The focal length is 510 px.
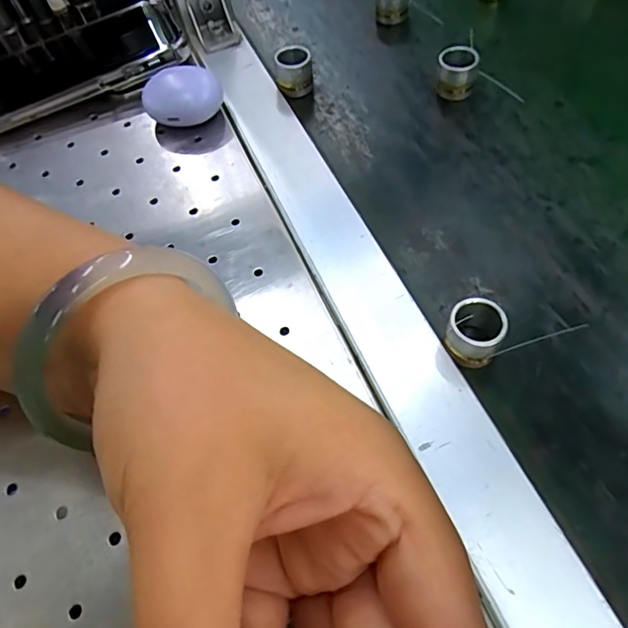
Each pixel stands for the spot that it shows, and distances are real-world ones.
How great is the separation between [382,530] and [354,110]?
29.3 centimetres

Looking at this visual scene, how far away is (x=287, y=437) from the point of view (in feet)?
0.39

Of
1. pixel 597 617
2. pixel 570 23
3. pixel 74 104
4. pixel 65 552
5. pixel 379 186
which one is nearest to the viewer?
pixel 597 617

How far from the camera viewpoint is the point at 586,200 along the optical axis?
288 mm

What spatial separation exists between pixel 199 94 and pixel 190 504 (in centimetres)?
28.8

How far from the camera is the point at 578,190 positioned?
0.958 ft

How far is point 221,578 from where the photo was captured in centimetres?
10.3

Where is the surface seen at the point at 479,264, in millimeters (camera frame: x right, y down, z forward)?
(88, -27, 270)

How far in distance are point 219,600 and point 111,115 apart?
0.35m

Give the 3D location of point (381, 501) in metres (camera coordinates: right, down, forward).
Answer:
(0.015, 0.042, 0.115)

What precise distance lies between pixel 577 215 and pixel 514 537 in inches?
7.11

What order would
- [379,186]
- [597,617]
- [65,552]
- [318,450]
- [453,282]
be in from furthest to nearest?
[379,186]
[453,282]
[65,552]
[597,617]
[318,450]

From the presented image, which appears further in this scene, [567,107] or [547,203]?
[567,107]

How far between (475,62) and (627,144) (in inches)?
4.16

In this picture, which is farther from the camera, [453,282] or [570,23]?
[570,23]

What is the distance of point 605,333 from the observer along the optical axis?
0.24 meters

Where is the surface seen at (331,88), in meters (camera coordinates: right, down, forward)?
(0.012, -0.157, 0.356)

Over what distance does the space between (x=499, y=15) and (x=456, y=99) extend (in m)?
0.16

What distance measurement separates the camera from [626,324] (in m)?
0.24

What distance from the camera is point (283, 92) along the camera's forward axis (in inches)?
13.79

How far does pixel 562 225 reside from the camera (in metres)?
0.28

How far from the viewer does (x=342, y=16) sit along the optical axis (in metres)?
0.40

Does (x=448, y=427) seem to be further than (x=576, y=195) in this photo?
No
